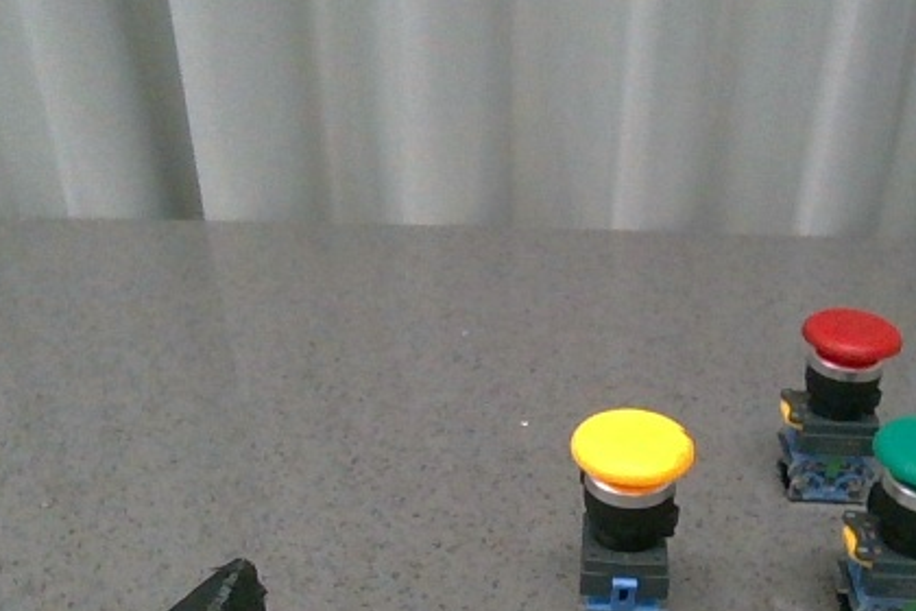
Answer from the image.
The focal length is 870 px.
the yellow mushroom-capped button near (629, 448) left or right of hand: Right
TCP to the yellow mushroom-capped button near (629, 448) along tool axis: 15.1 cm
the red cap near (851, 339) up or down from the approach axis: Down
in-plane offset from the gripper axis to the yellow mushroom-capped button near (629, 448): Right: 2.1 cm; down: 8.3 cm
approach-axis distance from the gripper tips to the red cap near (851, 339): 22.6 cm
